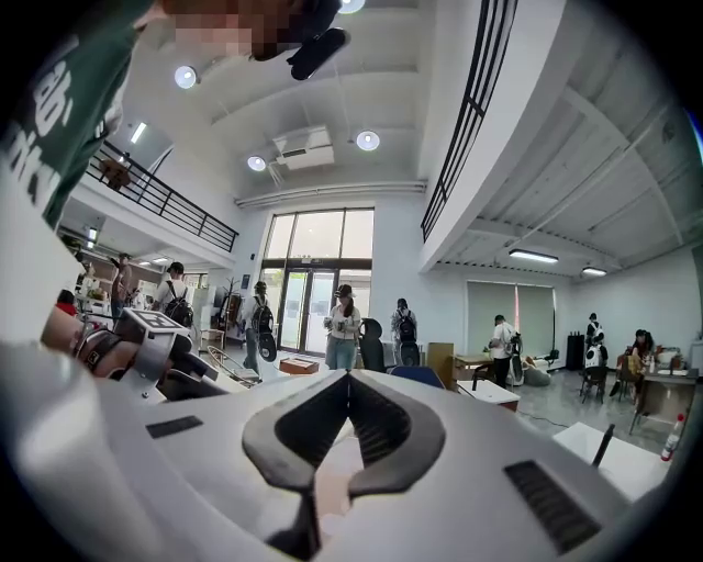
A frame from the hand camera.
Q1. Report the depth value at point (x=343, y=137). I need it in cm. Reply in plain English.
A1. The depth of point (x=343, y=137) is 344.0 cm.

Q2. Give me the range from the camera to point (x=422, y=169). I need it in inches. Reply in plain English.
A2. The depth of point (x=422, y=169) is 134.1 in.

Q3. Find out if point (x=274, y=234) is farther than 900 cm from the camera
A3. No.

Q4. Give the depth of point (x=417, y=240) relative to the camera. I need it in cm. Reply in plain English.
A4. The camera is separated from point (x=417, y=240) by 392.5 cm.

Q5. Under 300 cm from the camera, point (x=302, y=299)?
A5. No.

